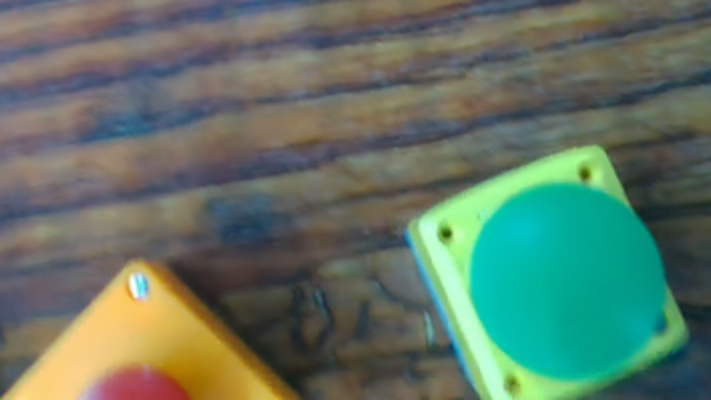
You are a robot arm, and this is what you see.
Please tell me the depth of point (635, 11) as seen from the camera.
38.2 cm from the camera.
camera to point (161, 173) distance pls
That's 37.6 cm.
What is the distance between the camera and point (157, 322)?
It's roughly 30.8 cm from the lens.
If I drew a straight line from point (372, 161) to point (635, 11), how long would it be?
Best guess: 12.7 cm.
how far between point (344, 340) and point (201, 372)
Roughly 8.1 cm in a straight line.
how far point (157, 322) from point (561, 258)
My estimate is 13.6 cm.
